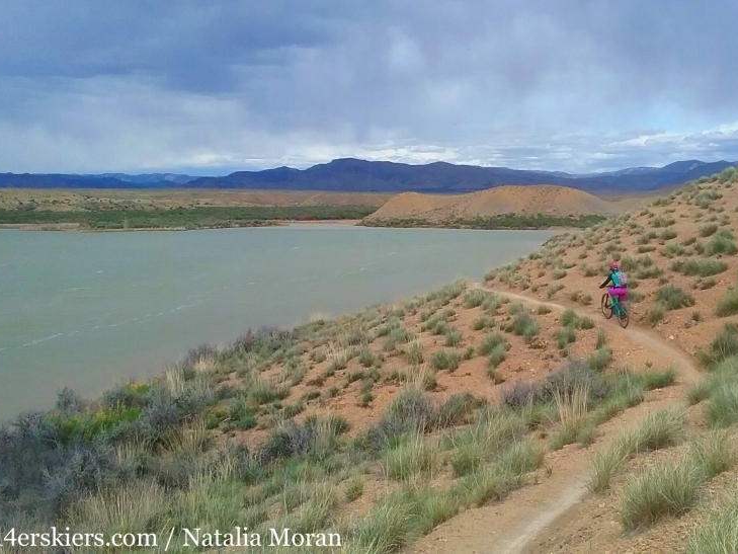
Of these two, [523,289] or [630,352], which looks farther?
[523,289]

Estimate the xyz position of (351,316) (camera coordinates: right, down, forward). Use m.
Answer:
(-0.53, 1.21, 19.60)

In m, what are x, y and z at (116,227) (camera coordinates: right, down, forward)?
(-26.55, -5.21, 67.30)

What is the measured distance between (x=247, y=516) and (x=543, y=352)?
23.0 ft

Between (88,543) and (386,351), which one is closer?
(88,543)

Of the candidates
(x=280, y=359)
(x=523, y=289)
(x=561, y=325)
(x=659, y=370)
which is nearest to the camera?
(x=659, y=370)

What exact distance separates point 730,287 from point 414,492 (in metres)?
8.86

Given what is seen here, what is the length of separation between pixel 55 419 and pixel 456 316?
8934mm

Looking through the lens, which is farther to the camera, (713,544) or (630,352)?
(630,352)

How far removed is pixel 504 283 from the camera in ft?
64.0

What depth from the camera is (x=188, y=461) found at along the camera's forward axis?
7.90 meters

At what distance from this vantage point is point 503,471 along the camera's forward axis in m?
5.40

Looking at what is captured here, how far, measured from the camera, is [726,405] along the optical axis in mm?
5460

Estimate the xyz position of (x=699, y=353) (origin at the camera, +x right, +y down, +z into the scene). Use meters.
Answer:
(4.75, 1.11, 9.32)

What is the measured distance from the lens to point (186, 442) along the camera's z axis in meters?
9.06

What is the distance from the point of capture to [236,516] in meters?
5.63

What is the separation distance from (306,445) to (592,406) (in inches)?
138

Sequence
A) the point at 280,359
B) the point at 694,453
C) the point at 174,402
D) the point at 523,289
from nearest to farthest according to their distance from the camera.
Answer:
the point at 694,453 → the point at 174,402 → the point at 280,359 → the point at 523,289

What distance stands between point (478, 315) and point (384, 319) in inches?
133

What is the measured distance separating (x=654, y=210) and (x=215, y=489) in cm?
1993

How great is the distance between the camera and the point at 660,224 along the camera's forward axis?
62.4ft

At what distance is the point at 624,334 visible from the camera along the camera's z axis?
11.2 m

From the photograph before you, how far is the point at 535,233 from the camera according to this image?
61966mm
